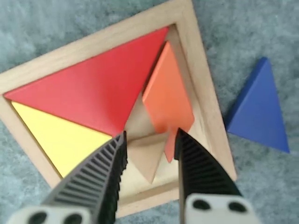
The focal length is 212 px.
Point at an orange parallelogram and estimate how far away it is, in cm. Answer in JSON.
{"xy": [168, 100], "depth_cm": 11.6}
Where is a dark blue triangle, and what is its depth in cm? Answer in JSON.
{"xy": [259, 109], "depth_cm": 12.5}
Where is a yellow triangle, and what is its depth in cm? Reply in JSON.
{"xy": [61, 140], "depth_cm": 12.7}
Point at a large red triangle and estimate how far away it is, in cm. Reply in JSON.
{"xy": [89, 89], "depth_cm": 11.3}
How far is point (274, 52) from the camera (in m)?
0.119
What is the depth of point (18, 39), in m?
0.114
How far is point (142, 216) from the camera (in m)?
0.161
